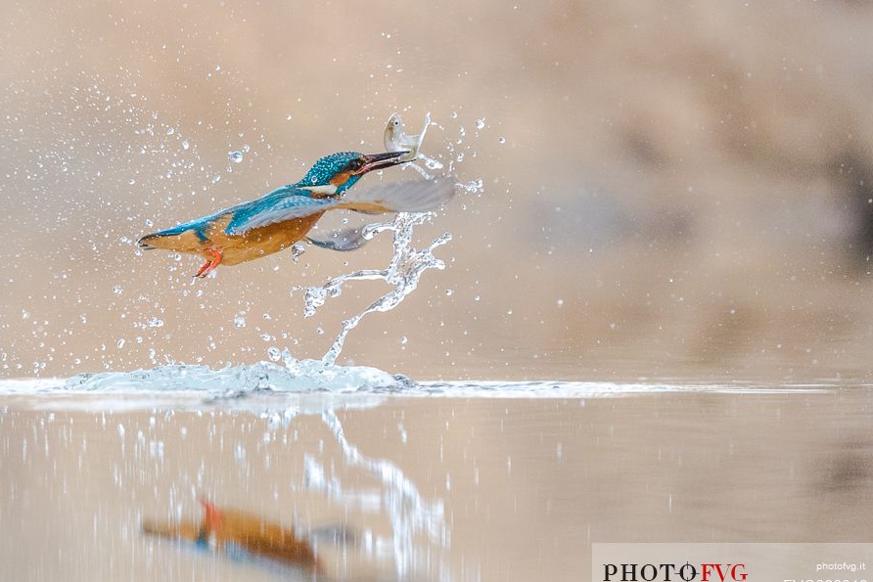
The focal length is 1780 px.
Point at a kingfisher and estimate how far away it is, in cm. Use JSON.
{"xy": [299, 212], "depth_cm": 99.8}
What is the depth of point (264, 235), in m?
1.02
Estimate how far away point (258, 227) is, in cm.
101.1
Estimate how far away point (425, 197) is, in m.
0.94
